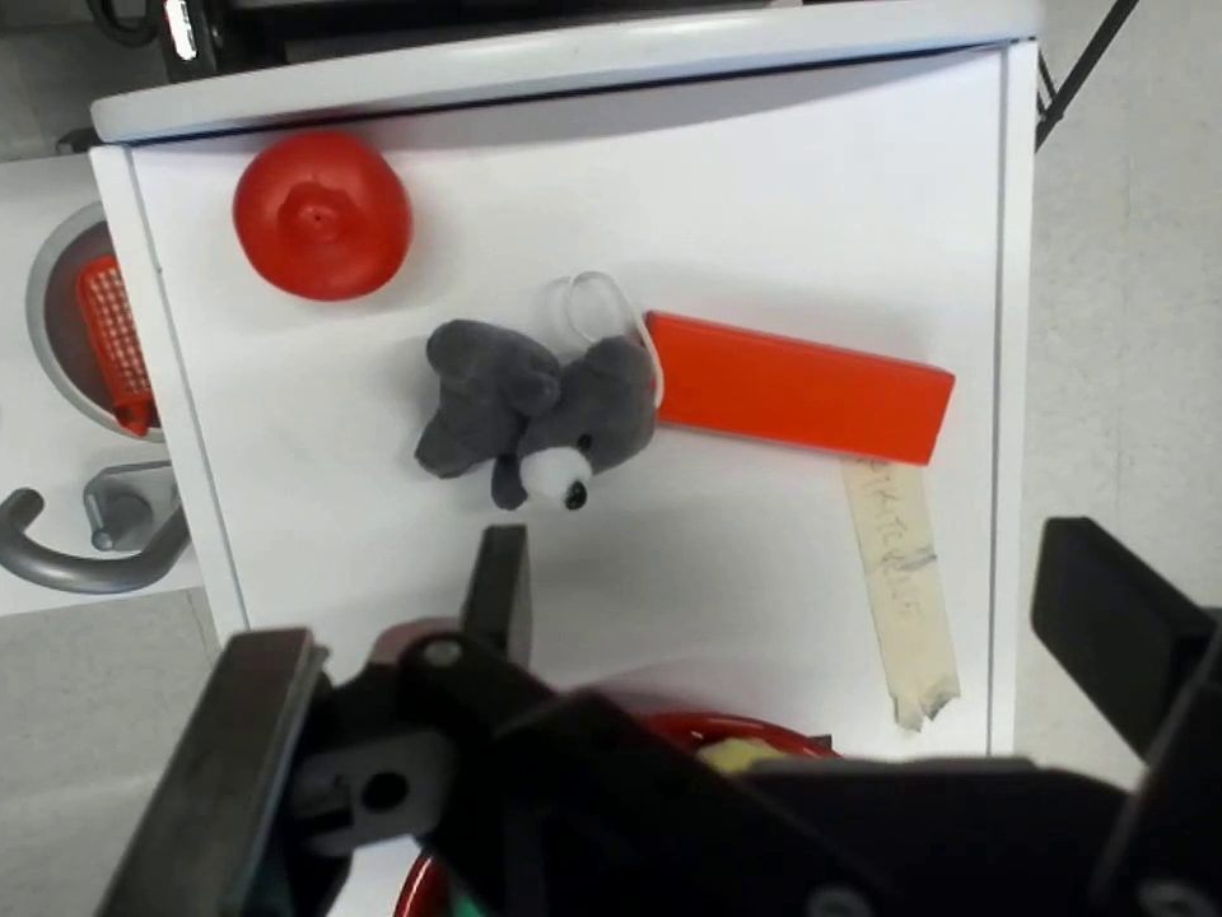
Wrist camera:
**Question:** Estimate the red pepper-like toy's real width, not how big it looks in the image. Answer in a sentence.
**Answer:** I'd estimate 3.9 cm.

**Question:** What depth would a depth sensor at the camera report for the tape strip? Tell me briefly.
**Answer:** Maybe 30.4 cm.

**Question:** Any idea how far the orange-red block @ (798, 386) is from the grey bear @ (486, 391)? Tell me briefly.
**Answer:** About 8.9 cm apart.

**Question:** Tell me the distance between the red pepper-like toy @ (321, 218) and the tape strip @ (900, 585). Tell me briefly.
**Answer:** About 20.8 cm, straight-line.

